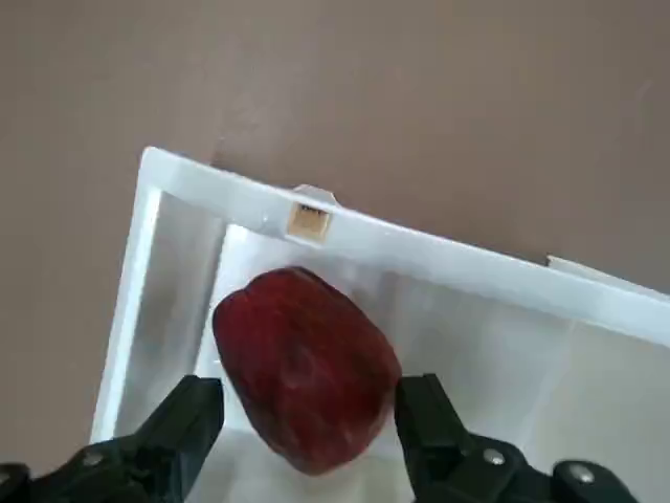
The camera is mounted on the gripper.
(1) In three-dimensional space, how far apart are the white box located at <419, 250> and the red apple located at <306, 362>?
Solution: 0.065 m.
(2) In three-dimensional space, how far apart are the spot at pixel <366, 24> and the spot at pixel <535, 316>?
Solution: 0.174 m.
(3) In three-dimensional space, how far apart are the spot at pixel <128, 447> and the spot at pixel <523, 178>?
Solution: 0.203 m.
